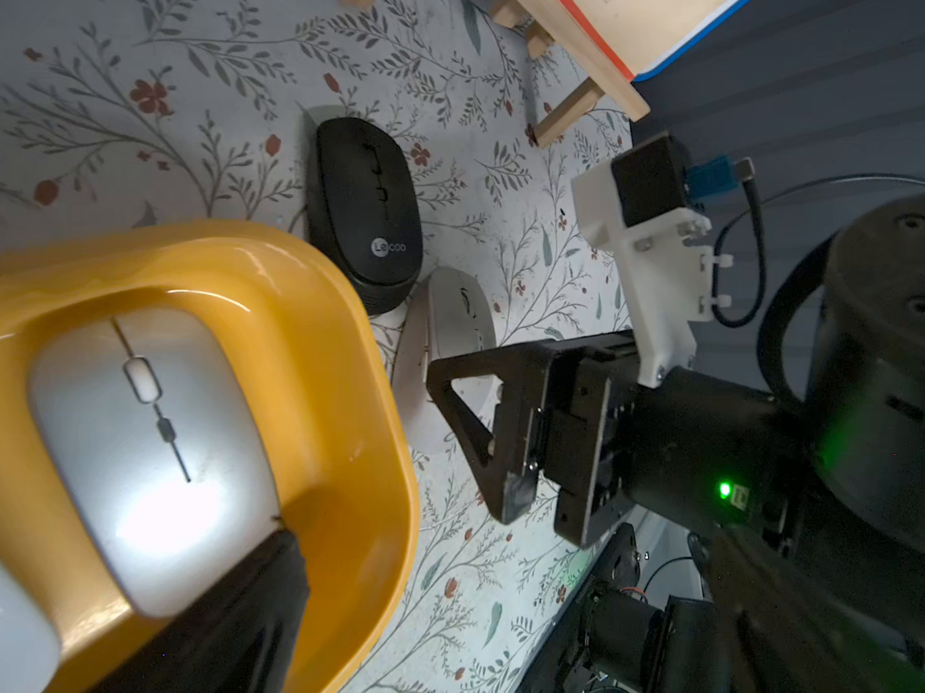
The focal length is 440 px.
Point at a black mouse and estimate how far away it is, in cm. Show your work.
Location: (363, 199)
Edge pixels: (308, 222), (417, 209)
Size in pixels = √((417 − 308)² + (222 − 209)²) = 110 px
Actual size ≈ 5.6 cm
Depth = focal length × actual size ÷ size in pixels = 440 × 5.6 ÷ 110 = 22.4 cm
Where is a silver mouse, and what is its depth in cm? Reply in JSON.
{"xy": [138, 402], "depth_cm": 14.9}
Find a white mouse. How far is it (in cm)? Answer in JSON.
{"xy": [449, 326], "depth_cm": 24.9}
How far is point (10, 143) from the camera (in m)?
0.15
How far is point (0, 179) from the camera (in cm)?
14.4
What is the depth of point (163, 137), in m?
0.18
